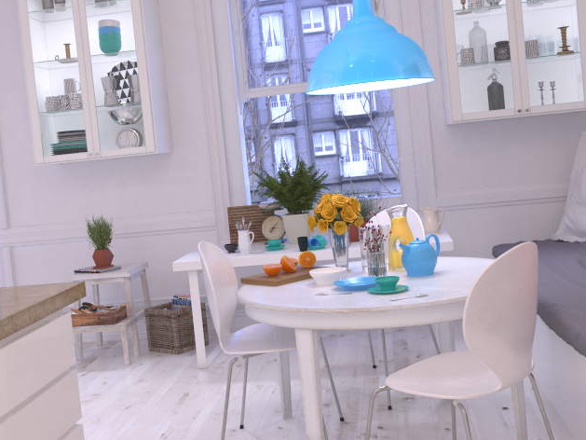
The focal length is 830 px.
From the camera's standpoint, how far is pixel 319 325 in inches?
112

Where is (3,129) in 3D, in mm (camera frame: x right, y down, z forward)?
(-2019, -632, 5632)

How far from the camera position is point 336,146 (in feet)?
28.6

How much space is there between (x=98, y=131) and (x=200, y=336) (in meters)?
1.51

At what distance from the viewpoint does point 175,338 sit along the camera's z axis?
5.03m

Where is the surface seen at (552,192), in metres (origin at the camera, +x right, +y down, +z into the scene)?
(1.62, -0.17, 5.26)

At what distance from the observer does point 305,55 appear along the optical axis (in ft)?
18.1

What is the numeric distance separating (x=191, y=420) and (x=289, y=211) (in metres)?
1.60

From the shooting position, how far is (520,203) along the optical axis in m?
5.30

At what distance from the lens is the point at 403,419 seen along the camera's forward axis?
354 centimetres

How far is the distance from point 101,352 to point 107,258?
2.07ft

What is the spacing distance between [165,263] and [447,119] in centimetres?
209

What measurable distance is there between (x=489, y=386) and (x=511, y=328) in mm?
219

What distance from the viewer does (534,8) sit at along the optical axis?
481cm

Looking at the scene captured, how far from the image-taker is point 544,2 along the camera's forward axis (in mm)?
4803

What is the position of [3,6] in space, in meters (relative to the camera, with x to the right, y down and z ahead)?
(-2.00, -1.47, 5.55)

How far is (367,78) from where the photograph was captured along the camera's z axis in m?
3.35

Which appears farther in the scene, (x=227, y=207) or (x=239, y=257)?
(x=227, y=207)

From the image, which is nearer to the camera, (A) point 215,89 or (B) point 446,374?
(B) point 446,374

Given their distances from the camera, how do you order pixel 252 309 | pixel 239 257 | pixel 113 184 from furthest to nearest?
pixel 113 184, pixel 239 257, pixel 252 309

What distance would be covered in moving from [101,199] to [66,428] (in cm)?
354

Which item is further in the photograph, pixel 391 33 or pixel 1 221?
pixel 1 221

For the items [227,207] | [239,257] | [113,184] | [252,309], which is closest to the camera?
[252,309]
